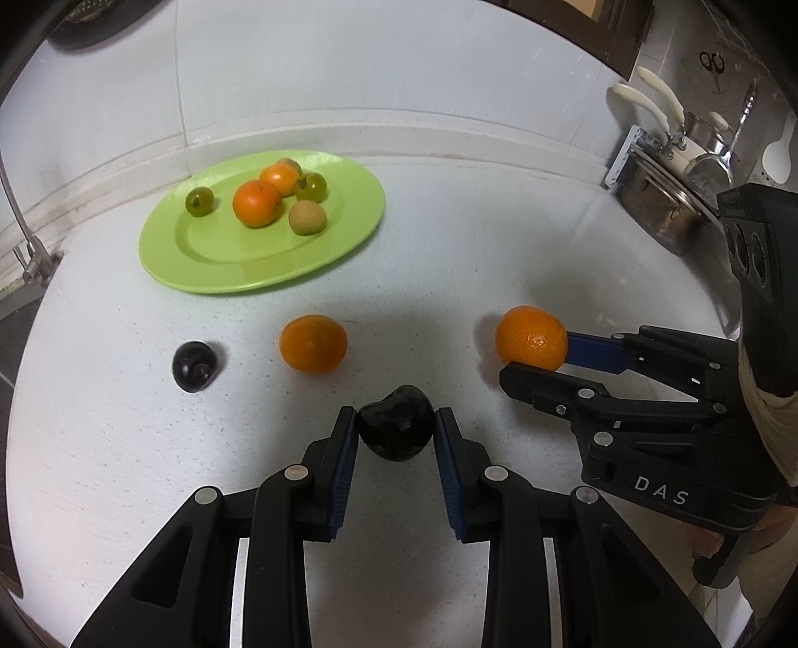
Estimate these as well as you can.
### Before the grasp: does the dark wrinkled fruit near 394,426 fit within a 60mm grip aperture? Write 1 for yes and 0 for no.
1

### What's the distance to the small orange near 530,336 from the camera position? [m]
0.145m.

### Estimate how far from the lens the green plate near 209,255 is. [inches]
7.8in.

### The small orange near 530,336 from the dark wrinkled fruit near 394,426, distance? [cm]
8.4cm.

